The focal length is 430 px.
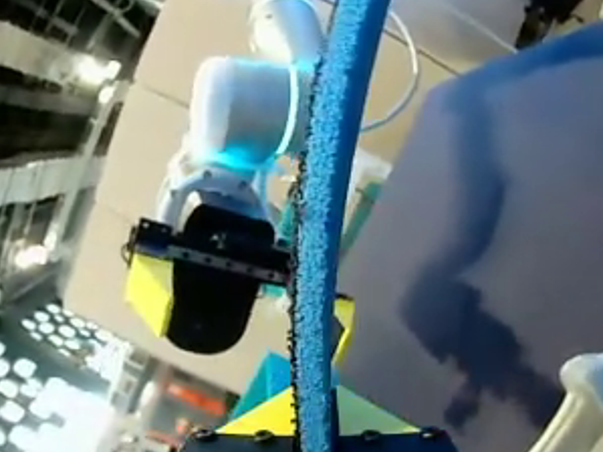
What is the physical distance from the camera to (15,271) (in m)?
6.635

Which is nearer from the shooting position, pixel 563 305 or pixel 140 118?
pixel 563 305

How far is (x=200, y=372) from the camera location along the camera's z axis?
2664 millimetres

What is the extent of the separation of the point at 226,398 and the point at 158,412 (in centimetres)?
74.5

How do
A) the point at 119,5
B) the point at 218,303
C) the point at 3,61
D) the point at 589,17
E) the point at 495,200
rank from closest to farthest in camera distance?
the point at 218,303 < the point at 495,200 < the point at 589,17 < the point at 3,61 < the point at 119,5

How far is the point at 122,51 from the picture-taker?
649.6 centimetres

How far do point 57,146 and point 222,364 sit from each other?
5.878 metres

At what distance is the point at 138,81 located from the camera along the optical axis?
2075 millimetres

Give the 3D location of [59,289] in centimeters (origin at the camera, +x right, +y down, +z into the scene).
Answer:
(-451.8, 117.5, 698.9)

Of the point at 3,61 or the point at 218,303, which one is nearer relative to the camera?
the point at 218,303

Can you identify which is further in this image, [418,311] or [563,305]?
[418,311]

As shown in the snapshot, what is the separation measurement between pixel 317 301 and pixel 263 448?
0.035m

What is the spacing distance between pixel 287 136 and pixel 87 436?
26.172ft

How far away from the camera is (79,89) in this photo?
6.264 meters

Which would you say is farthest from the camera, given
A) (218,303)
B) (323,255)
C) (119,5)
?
(119,5)

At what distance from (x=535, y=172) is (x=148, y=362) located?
13.424ft

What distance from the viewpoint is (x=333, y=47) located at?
0.205 ft

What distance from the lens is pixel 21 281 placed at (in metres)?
6.780

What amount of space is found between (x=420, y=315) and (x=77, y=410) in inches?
308.14

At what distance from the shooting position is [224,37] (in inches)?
77.79

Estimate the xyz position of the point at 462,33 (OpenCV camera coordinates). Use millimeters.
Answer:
(883, -1069, 2070)

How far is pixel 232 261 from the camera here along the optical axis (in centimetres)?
28.5

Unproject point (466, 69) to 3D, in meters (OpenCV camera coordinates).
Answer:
(0.897, -0.858, 2.100)
